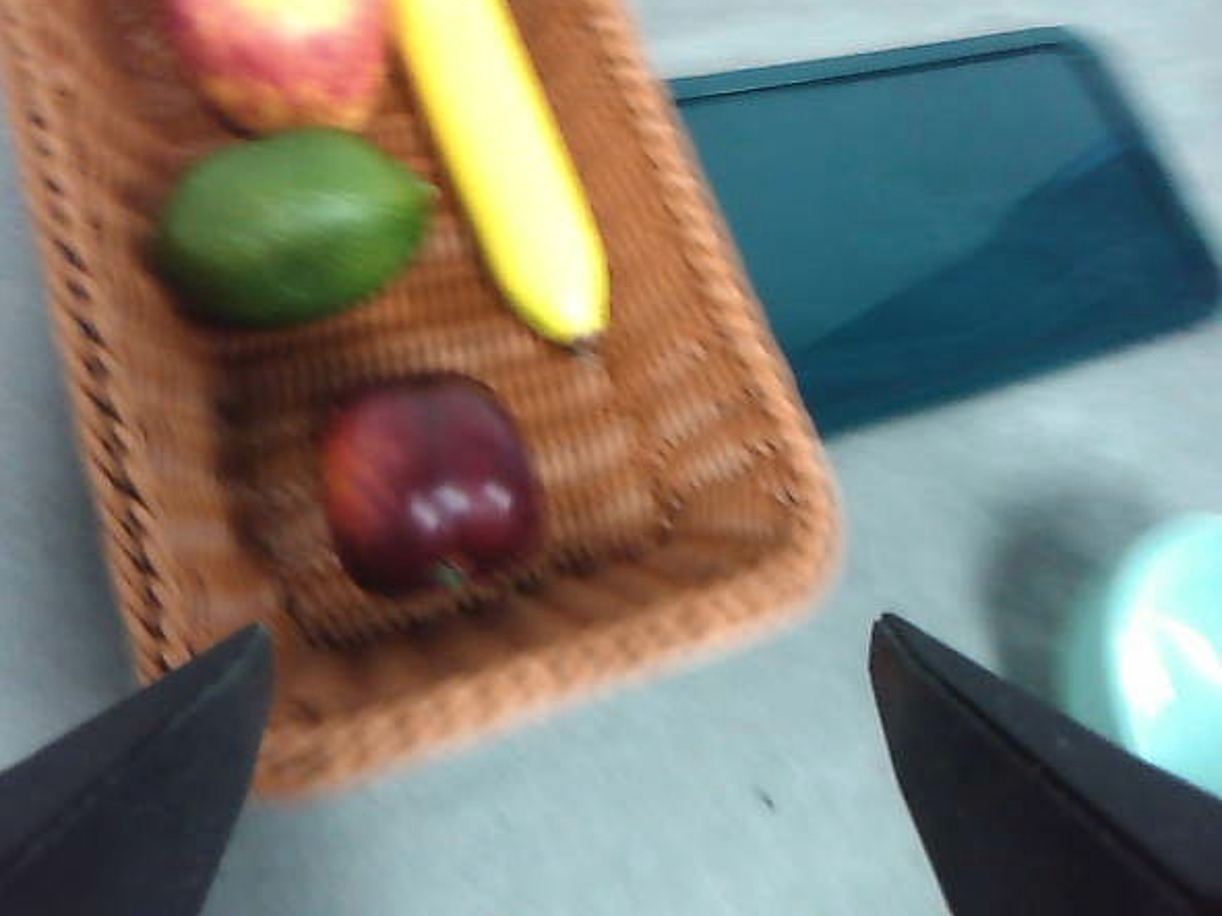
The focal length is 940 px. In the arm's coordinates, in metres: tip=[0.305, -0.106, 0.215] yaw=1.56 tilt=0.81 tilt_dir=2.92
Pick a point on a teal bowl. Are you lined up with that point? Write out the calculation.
Teal bowl: pixel (1169, 617)
Spot straight below the gripper: (454, 767)
Offset right in the picture ≈ 0.280 m
Offset up in the picture ≈ 0.060 m
Picture right, in the arm's axes = (cos(yaw), sin(yaw)) = (cos(1.56), sin(1.56)) = (0.011, 1.000)
Picture up, in the arm's axes = (-sin(yaw), cos(yaw)) = (-1.000, 0.011)
Move = offset right × picture right + offset up × picture up = 0.280 × (0.011, 1.000) + 0.060 × (-1.000, 0.011) = (-0.057, 0.281) m
New position = tip + move = (0.305, -0.106) + (-0.057, 0.281) = (0.248, 0.175) m
Distance to move = √((-0.057)² + 0.281²) = 0.287 m
Lined up (within 0.02 m)? 0.287 ≥ 0.02, so no
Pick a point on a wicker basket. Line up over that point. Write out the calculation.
Wicker basket: pixel (691, 524)
Spot straight below the gripper: (454, 767)
Offset right in the picture ≈ 0.072 m
Offset up in the picture ≈ 0.075 m
Picture right, in the arm's axes = (cos(yaw), sin(yaw)) = (cos(1.56), sin(1.56)) = (0.011, 1.000)
Picture up, in the arm's axes = (-sin(yaw), cos(yaw)) = (-1.000, 0.011)
Move = offset right × picture right + offset up × picture up = 0.072 × (0.011, 1.000) + 0.075 × (-1.000, 0.011) = (-0.074, 0.073) m
New position = tip + move = (0.305, -0.106) + (-0.074, 0.073) = (0.231, -0.033) m
Distance to move = √((-0.074)² + 0.073²) = 0.104 m
Lined up already (within 0.02 m)? 0.104 ≥ 0.02, so no
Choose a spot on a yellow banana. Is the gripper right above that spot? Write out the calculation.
Yellow banana: pixel (466, 56)
Spot straight below the gripper: (454, 767)
Offset right in the picture ≈ -0.012 m
Offset up in the picture ≈ 0.218 m
Picture right, in the arm's axes = (cos(yaw), sin(yaw)) = (cos(1.56), sin(1.56)) = (0.011, 1.000)
Picture up, in the arm's axes = (-sin(yaw), cos(yaw)) = (-1.000, 0.011)
Move = offset right × picture right + offset up × picture up = -0.012 × (0.011, 1.000) + 0.218 × (-1.000, 0.011) = (-0.218, -0.010) m
New position = tip + move = (0.305, -0.106) + (-0.218, -0.010) = (0.087, -0.116) m
Distance to move = √((-0.218)² + (-0.010)²) = 0.218 m
Lined up (within 0.02 m)? 0.218 ≥ 0.02, so no
